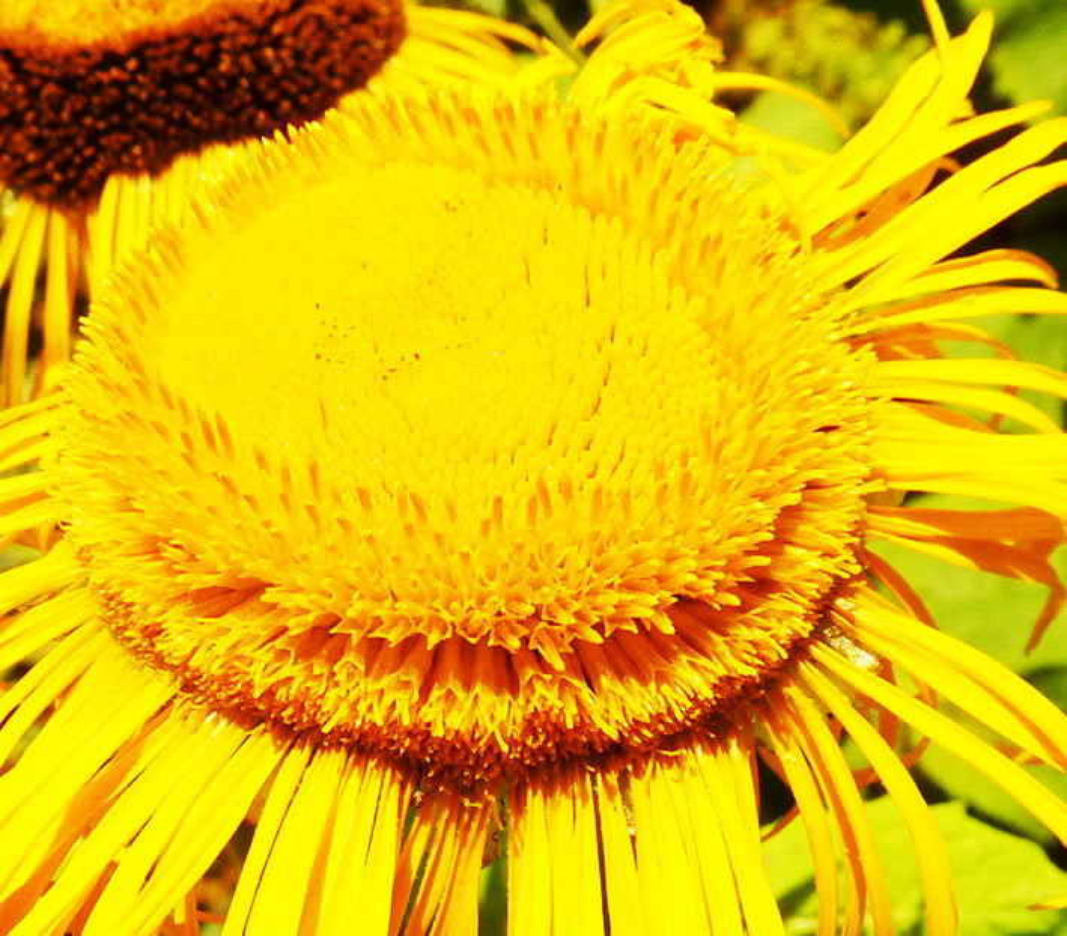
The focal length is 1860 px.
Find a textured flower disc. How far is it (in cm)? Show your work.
Pixel: (473, 444)
Endpoints: (63, 450), (864, 438)
Size in pixels = √((864 - 63)² + (450 - 438)²) = 801 px
Physical size ≈ 4.4 cm
Depth = focal length · physical size / size in pixels = 1860 · 4.4 / 801 = 10.2 cm
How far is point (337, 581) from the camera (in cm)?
9.8
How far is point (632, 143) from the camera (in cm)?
11.3
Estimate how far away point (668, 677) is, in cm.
10.0
